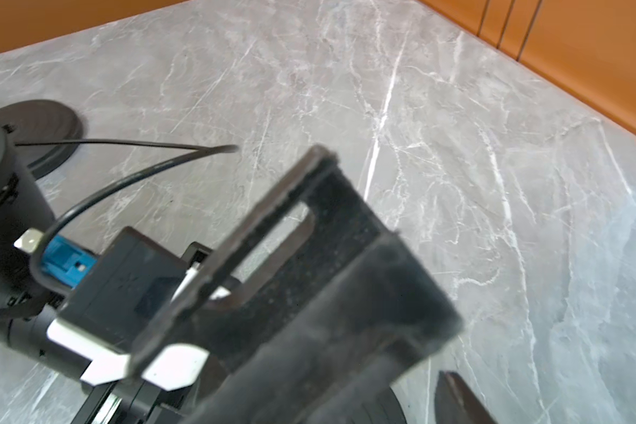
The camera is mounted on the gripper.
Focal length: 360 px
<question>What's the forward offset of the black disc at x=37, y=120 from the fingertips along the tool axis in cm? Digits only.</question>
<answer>29.6</answer>
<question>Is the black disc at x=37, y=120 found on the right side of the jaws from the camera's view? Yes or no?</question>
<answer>no</answer>
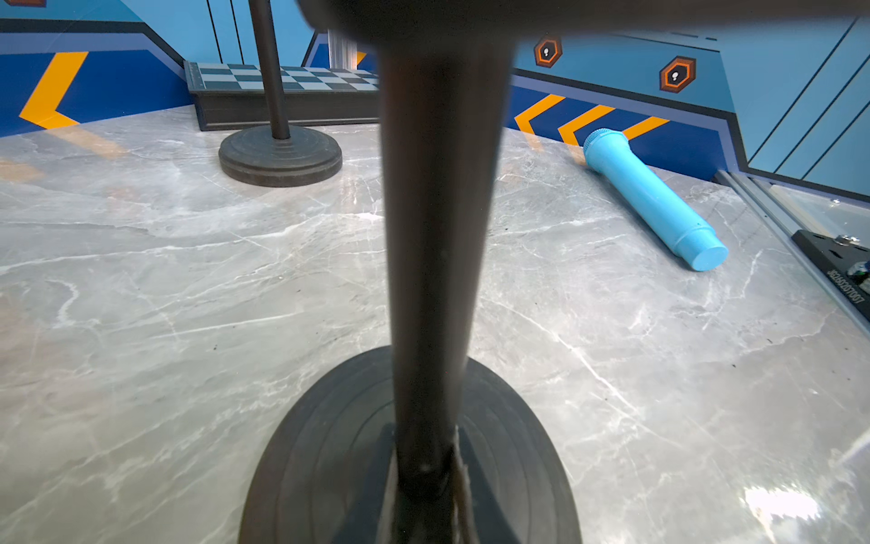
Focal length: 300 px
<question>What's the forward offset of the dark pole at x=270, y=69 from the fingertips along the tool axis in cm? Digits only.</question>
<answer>24.8</answer>
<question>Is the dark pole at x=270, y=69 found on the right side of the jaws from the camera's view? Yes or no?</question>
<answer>no</answer>
